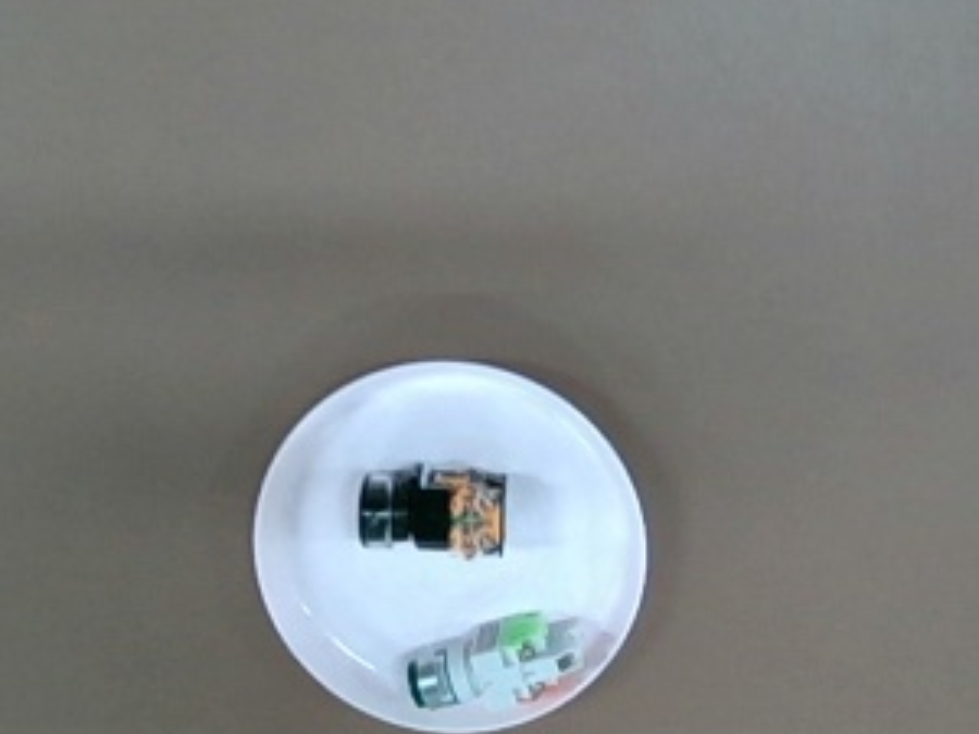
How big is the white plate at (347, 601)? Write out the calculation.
Real size ≈ 18.3 cm
Edges: (256, 548), (644, 548)
Size in pixels = 644 − 256 = 388 px
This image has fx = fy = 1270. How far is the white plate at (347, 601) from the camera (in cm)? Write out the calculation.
Distance = focal length × real size ÷ size in pixels = 1270 × 18.3 ÷ 388 = 59.9 cm
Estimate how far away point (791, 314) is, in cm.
58.3
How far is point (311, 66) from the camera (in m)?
0.560
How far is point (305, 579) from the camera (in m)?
0.608
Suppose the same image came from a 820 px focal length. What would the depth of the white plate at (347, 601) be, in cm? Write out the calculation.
Distance = focal length × real size ÷ size in pixels = 820 × 18.3 ÷ 388 = 38.7 cm
